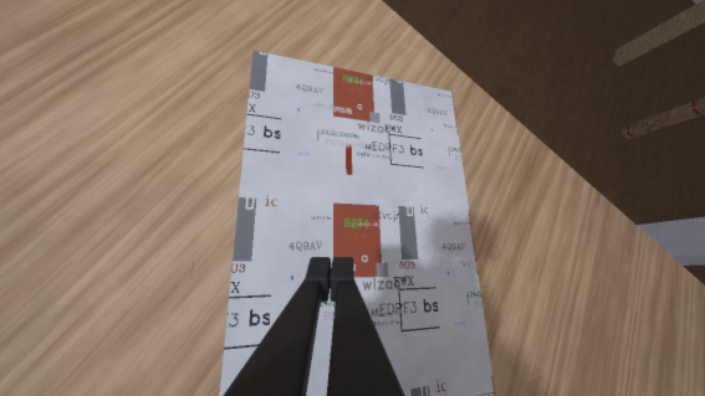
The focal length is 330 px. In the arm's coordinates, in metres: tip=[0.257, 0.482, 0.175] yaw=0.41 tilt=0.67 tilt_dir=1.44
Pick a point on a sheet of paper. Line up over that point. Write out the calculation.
Sheet of paper: at (369, 206)
Where the gripper would land, going straight down: (281, 270)
Error right in the picture ≈ 0.071 m
Error up in the picture ≈ 0.051 m
Picture right, in the arm's axes = (cos(yaw), sin(yaw)) = (cos(0.41), sin(0.41)) = (0.917, 0.399)
Picture up, in the arm's axes = (-sin(yaw), cos(yaw)) = (-0.399, 0.917)
Move = error right * picture right + error up * picture up = 0.071 * (0.917, 0.399) + 0.051 * (-0.399, 0.917) = (0.045, 0.075) m
New position = tip + move = (0.257, 0.482) + (0.045, 0.075) = (0.302, 0.557) m
Distance to move = sqrt(0.045^2 + 0.075^2) = 0.087 m
Lined up before moving (within 0.02 m)? 0.087 >= 0.02, so no
